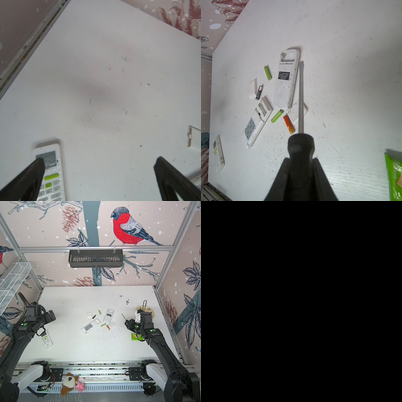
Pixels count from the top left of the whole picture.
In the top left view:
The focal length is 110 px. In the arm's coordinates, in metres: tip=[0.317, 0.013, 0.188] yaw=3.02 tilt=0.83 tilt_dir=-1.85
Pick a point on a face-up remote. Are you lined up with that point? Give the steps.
Face-up remote: pixel (52, 168)
Going straight down, the gripper lands at: (85, 149)
Gap right in the picture ≈ -0.065 m
Gap up in the picture ≈ -0.029 m
Picture right, in the arm's axes = (cos(yaw), sin(yaw)) = (cos(3.02), sin(3.02)) = (-0.993, 0.121)
Picture up, in the arm's axes = (-sin(yaw), cos(yaw)) = (-0.121, -0.993)
Move = gap right · picture right + gap up · picture up = -0.065 · (-0.993, 0.121) + (-0.029) · (-0.121, -0.993) = (0.068, 0.021) m
New position = tip + move = (0.317, 0.013) + (0.068, 0.021) = (0.385, 0.034) m
Length of the move = √(0.068² + 0.021²) = 0.071 m
Lined up (within 0.02 m)? 0.071 ≥ 0.02, so no
